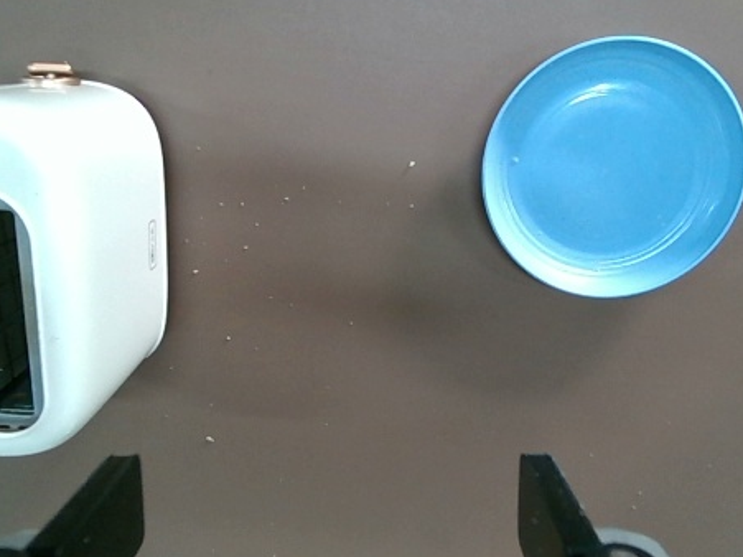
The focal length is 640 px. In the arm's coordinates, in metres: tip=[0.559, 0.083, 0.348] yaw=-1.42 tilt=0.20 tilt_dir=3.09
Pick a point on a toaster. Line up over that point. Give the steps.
Toaster: pixel (73, 252)
Going straight down, the gripper lands at: (377, 179)
Offset right in the picture ≈ -0.171 m
Offset up in the picture ≈ -0.007 m
Picture right, in the arm's axes = (cos(yaw), sin(yaw)) = (cos(-1.42), sin(-1.42)) = (0.150, -0.989)
Picture up, in the arm's axes = (-sin(yaw), cos(yaw)) = (0.989, 0.150)
Move = offset right * picture right + offset up * picture up = -0.171 * (0.150, -0.989) + (-0.007) * (0.989, 0.150) = (-0.033, 0.168) m
Goal = tip + move = (0.559, 0.083) + (-0.033, 0.168) = (0.526, 0.251) m
Distance to move = sqrt((-0.033)^2 + 0.168^2) = 0.171 m
Lined up to begin with (within 0.02 m)? 0.171 >= 0.02, so no
